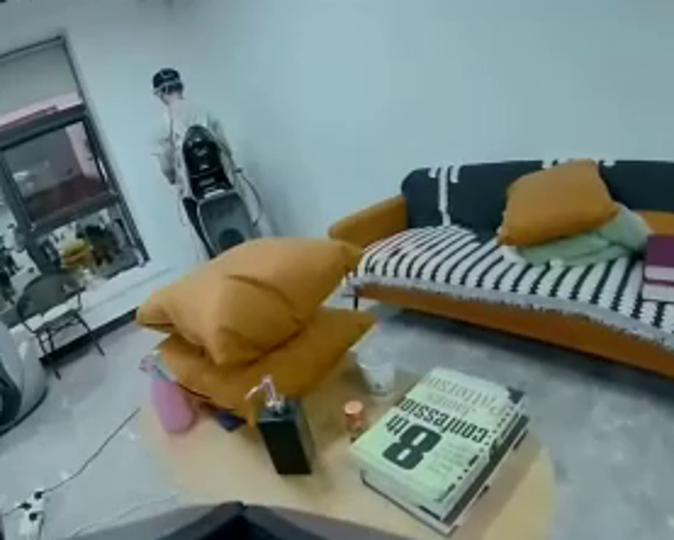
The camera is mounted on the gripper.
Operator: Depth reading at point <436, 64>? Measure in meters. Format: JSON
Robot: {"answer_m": 1.85}
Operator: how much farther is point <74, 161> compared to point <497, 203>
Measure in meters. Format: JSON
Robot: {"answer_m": 1.00}
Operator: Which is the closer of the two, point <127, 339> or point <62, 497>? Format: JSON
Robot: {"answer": "point <62, 497>"}
